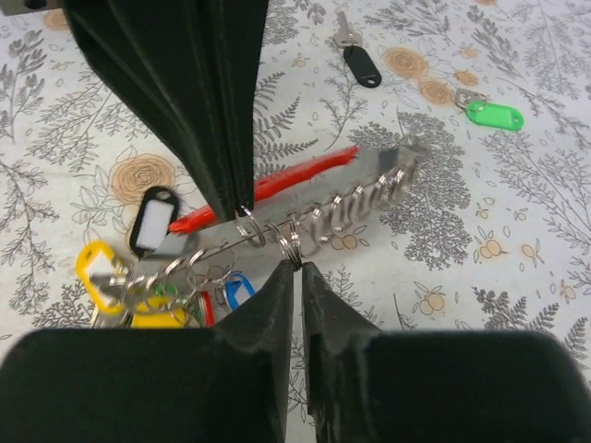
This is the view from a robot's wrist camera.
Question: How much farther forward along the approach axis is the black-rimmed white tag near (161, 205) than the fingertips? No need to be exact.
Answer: 7 centimeters

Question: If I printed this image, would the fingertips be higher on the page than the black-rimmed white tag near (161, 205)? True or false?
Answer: false

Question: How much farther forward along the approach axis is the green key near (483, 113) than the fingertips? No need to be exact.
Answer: 17 centimeters

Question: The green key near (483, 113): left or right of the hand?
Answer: right

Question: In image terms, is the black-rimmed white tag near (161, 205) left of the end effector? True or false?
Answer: true

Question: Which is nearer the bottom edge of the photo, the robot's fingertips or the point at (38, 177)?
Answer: the robot's fingertips

